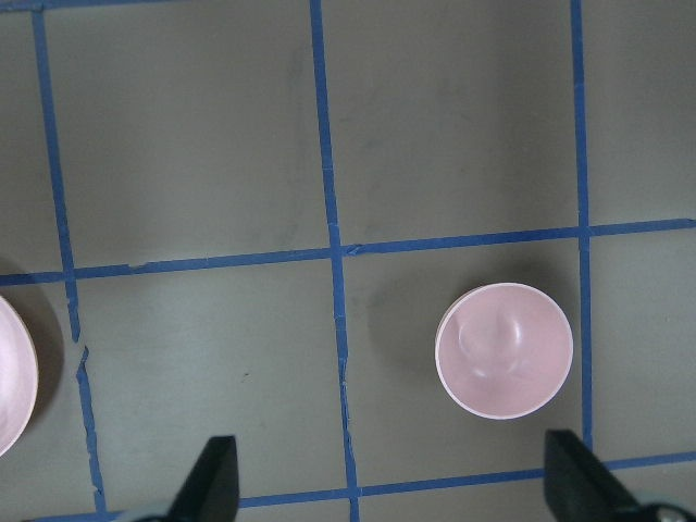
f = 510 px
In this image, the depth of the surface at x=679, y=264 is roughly 485 millimeters.
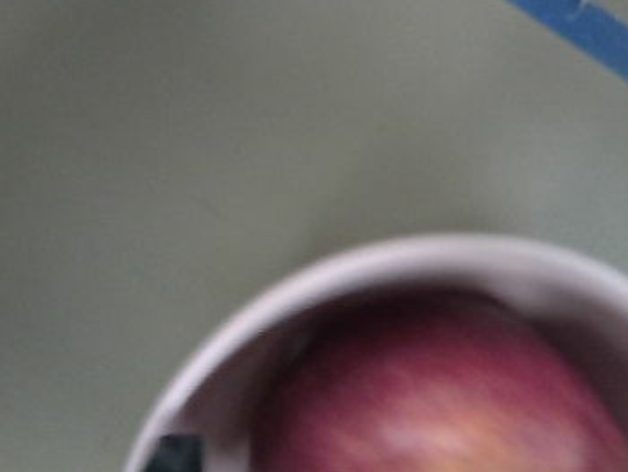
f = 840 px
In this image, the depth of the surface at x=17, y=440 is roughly 201 millimeters.
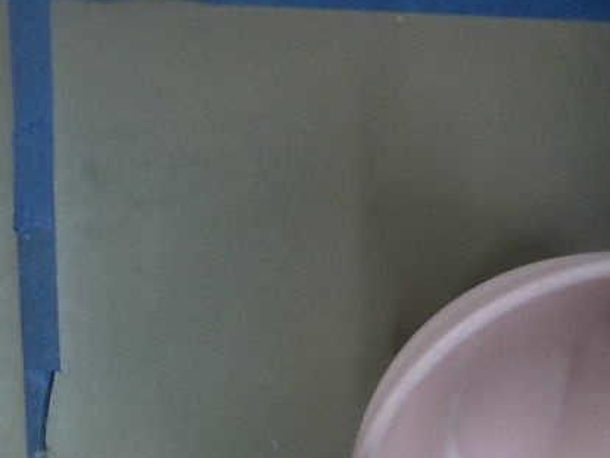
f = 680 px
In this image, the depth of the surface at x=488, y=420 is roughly 180 millimeters.
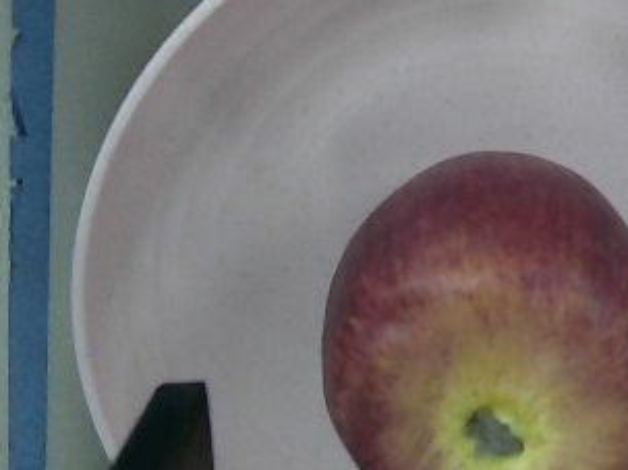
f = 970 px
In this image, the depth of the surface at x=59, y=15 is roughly 230 millimeters.
